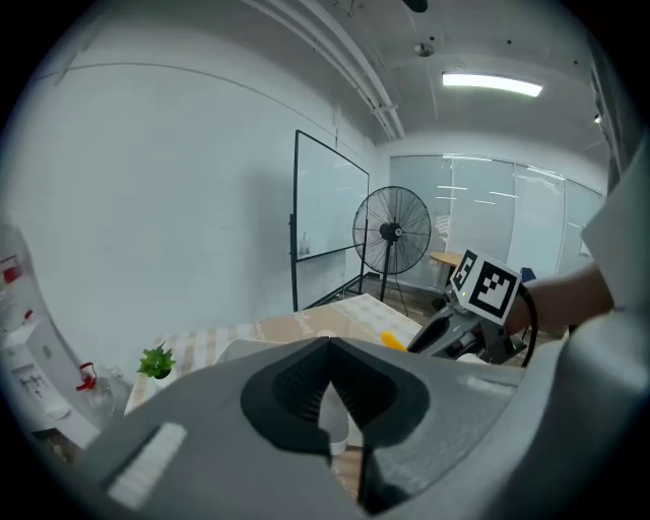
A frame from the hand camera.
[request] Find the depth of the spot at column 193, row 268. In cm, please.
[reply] 74.3 centimeters
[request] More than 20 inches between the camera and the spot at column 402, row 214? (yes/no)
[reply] yes
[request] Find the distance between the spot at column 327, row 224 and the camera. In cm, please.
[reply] 122.6 centimeters
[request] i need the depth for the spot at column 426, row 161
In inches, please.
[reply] 79.0 inches
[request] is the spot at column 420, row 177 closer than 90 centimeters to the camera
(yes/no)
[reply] no
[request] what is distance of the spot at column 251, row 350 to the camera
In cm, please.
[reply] 28.9 centimeters
